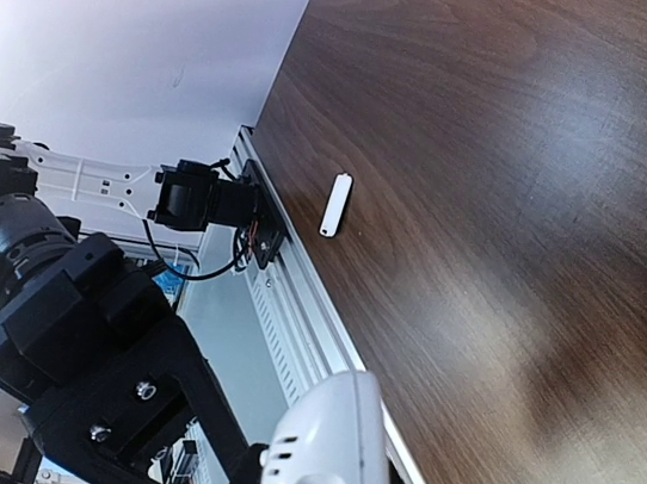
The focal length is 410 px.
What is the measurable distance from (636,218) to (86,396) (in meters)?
0.24

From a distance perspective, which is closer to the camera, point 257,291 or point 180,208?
point 180,208

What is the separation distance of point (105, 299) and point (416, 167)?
25.4cm

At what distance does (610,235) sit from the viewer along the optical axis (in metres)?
0.17

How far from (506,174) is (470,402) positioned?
144 millimetres

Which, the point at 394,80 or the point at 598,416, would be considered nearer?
the point at 598,416

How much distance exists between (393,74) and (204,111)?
0.41m

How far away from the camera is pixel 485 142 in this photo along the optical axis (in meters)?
0.25

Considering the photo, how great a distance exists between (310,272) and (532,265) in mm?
252

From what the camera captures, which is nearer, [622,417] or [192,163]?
[622,417]

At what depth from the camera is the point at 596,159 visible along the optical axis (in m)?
0.18

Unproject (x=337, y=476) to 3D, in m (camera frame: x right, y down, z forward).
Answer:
(0.003, 0.039, 0.060)

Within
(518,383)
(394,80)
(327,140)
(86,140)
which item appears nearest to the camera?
(518,383)

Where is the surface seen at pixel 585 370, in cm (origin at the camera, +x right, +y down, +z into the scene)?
(13.4, 6.5, 17.0)

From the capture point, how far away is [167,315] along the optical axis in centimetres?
12.1

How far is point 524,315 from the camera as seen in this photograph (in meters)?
0.21

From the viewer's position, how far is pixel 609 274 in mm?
168

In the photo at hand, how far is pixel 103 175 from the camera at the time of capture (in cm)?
41.5

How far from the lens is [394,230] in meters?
0.32

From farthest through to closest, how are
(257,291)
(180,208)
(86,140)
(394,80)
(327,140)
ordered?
(86,140), (257,291), (180,208), (327,140), (394,80)

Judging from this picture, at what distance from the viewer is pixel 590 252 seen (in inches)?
7.07

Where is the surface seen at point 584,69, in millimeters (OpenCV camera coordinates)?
(152, -100, 187)

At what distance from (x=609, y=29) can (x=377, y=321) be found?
268 mm
